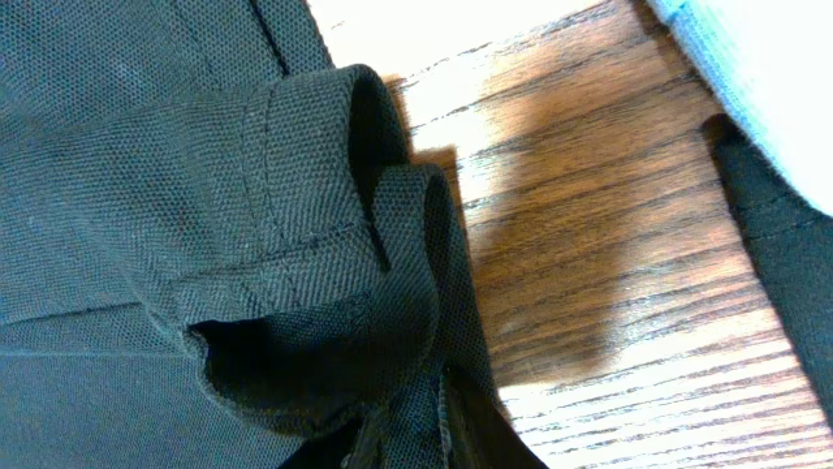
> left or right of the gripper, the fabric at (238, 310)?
left
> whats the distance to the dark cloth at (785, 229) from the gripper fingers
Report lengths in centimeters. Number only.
7.7
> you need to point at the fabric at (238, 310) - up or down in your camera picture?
up
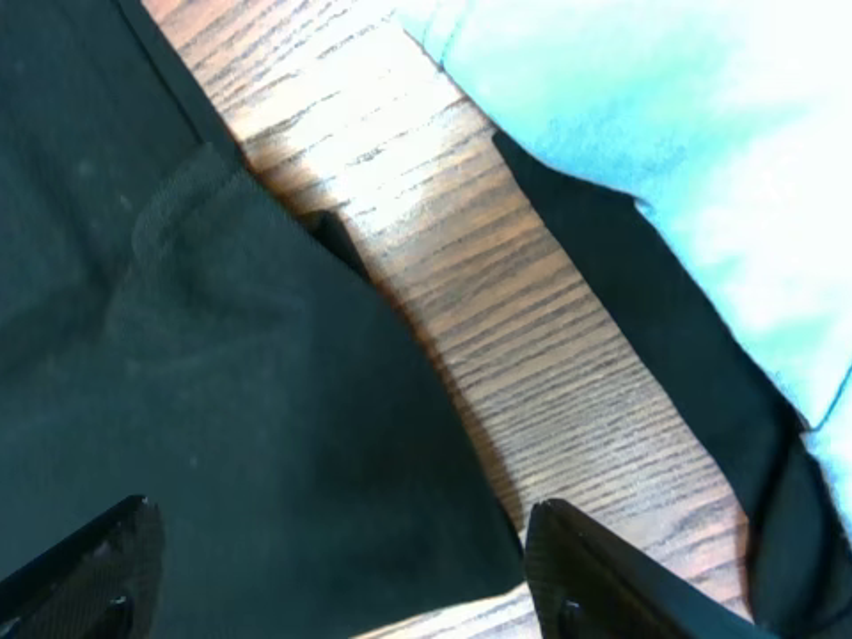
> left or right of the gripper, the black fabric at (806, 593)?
right
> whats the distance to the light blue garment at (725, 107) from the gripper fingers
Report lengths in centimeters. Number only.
12.1
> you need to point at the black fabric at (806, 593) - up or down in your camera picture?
down
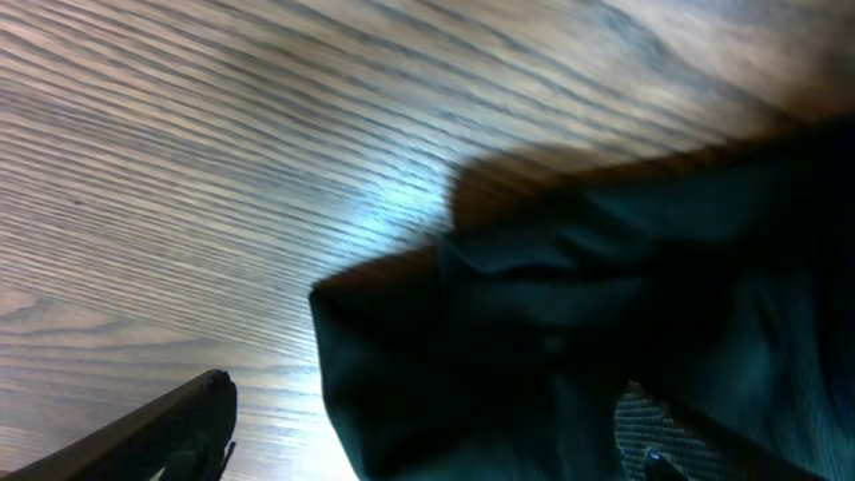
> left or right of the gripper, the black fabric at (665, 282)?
right
